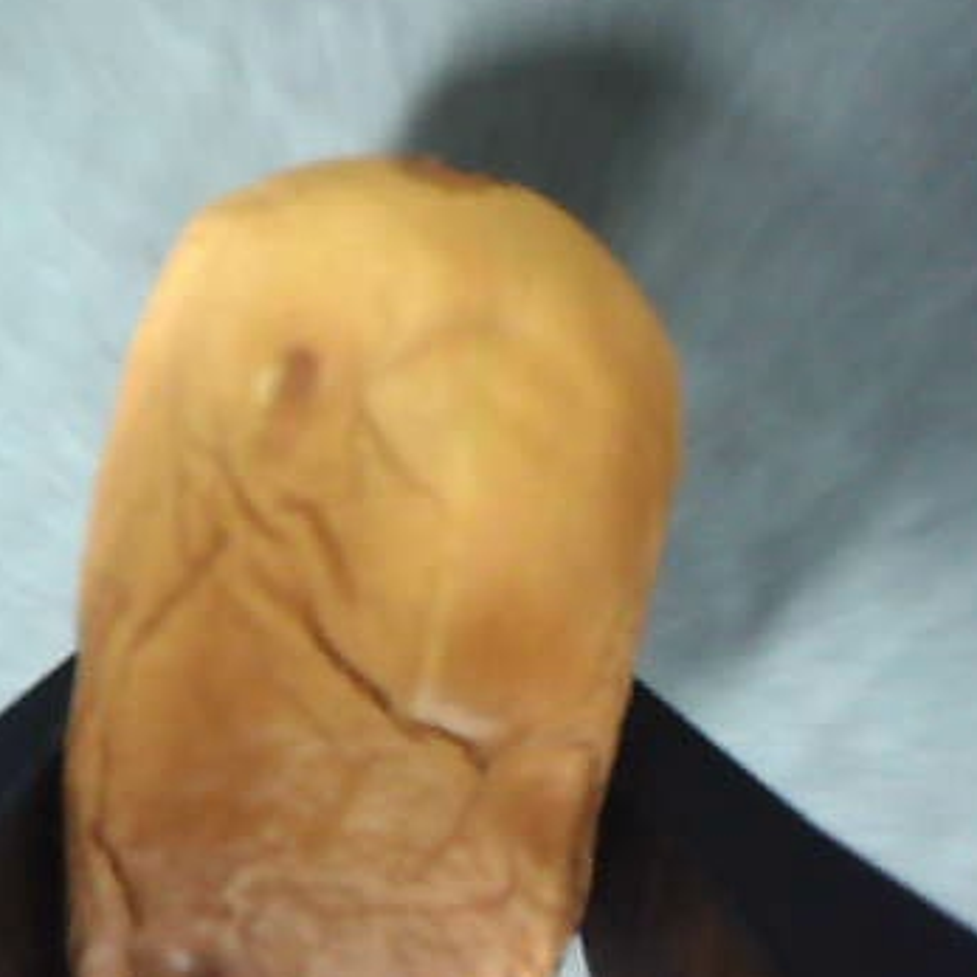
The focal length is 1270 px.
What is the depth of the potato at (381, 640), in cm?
9.8
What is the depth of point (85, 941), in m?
0.096
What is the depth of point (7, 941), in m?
0.091
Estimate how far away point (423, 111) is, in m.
0.145
